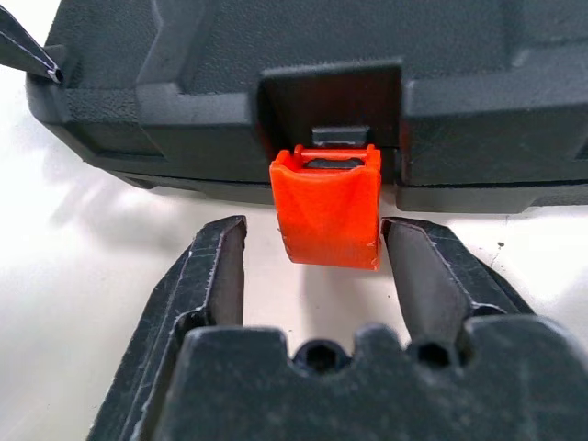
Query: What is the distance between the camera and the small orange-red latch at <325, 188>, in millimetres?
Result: 90 millimetres.
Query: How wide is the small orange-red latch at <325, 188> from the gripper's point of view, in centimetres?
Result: 2.6 centimetres.
